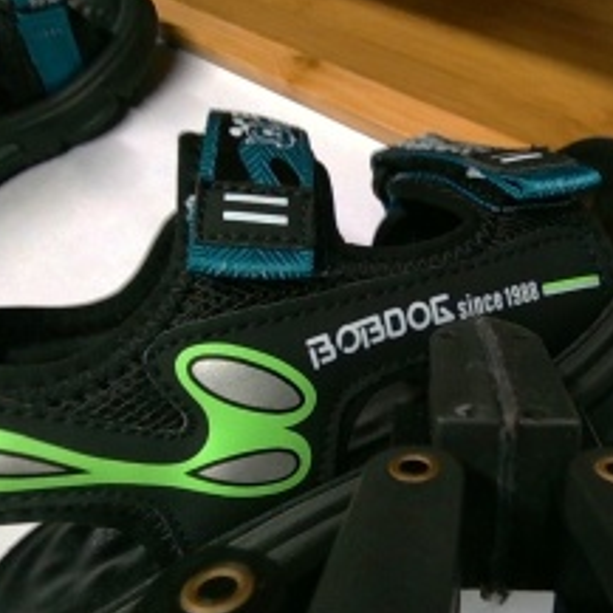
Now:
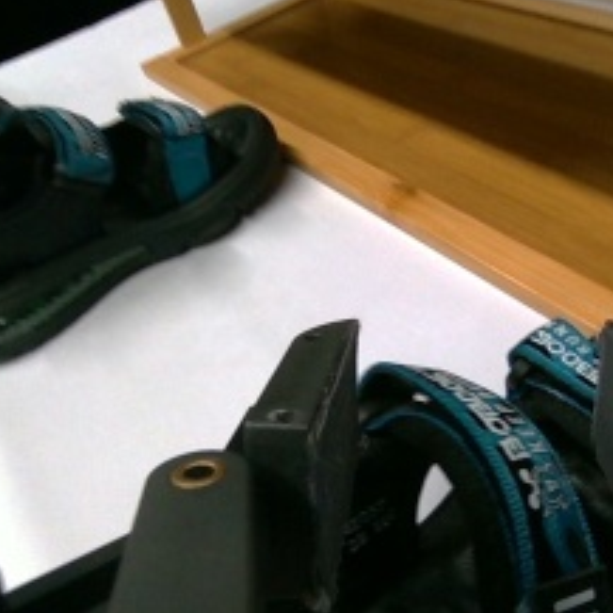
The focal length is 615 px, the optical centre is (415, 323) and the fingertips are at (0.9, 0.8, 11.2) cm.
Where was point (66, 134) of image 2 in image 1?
out of view
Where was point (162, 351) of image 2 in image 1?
[48, 259]
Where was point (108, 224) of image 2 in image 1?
out of view
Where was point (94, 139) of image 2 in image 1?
out of view
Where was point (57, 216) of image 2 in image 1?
out of view
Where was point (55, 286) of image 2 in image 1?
out of view
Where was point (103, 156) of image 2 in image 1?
out of view
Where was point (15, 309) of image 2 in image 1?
out of view
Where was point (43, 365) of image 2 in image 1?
out of view
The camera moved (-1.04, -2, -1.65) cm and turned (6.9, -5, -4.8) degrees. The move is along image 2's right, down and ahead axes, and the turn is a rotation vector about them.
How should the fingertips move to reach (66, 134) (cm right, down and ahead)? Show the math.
Same point in image 1: out of view, so can't triangulate
Estimated depth ≈ 25.9 cm
Right of the camera ≈ -14.8 cm
Down from the camera ≈ -8.1 cm
Offset = (right, down, depth) - fingertips = (-14.8, -8.1, 25.9) - (0.9, 0.8, 11.2) = (-15.7, -8.9, 14.7) cm
If I closed now, would that point be between the fingertips? no
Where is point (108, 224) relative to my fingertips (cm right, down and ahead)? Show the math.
Same point in image 1: out of view, so can't triangulate
Estimated depth ≈ 30.4 cm
Right of the camera = (x - centre x) × depth / focal length = (108 - 415) × 30.4 / 615 = -15.2 cm
Down from the camera = (y - centre y) × depth / focal length = (224 - 323) × 30.4 / 615 = -4.9 cm
Offset = (right, down, depth) - fingertips = (-15.2, -4.9, 30.4) - (0.9, 0.8, 11.2) = (-16.1, -5.7, 19.2) cm
If I closed now, would that point be between the fingertips? no
